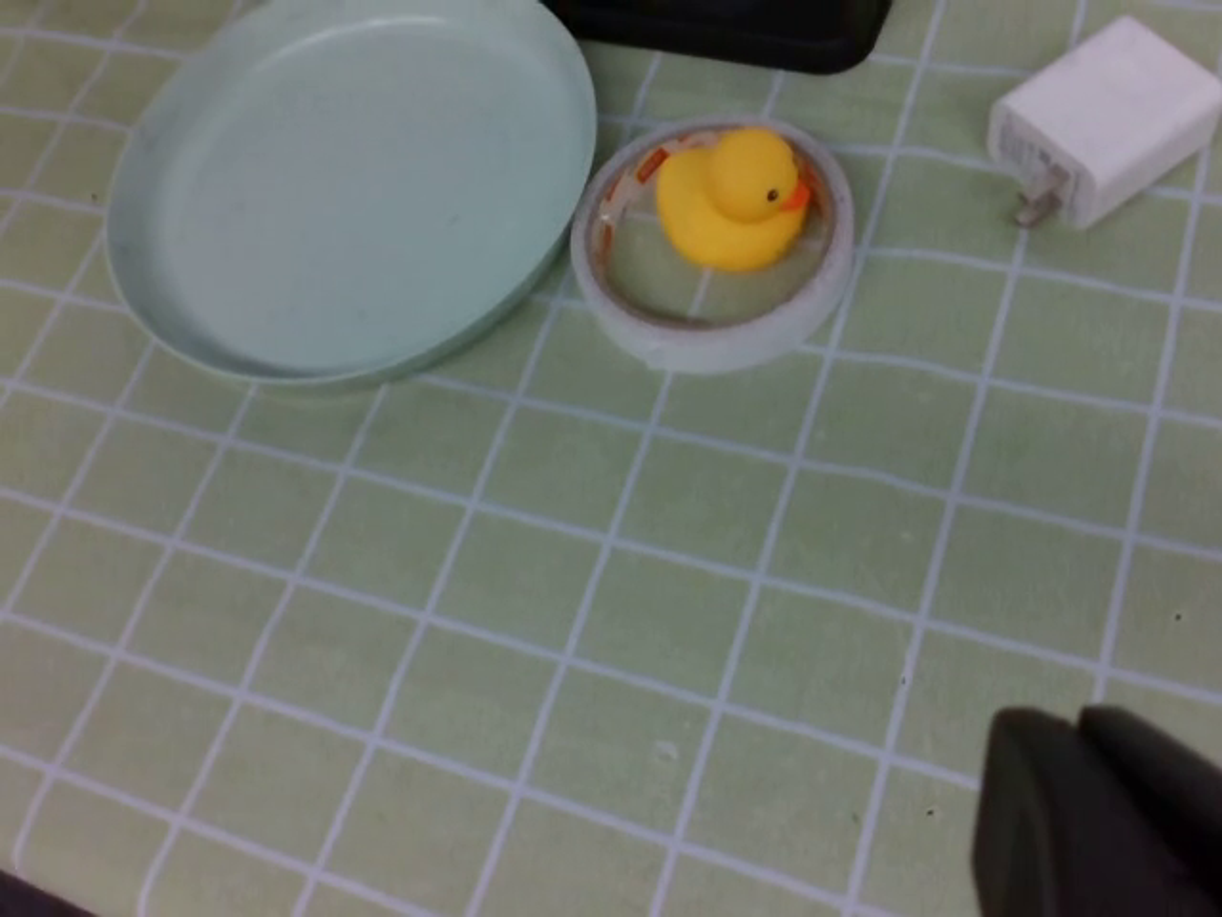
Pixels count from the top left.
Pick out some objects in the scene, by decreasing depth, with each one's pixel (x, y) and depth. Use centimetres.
light green plate: [335, 191], 40.9 cm
white tape roll: [663, 342], 34.5 cm
yellow rubber duck: [737, 203], 33.5 cm
white power adapter: [1100, 125], 33.1 cm

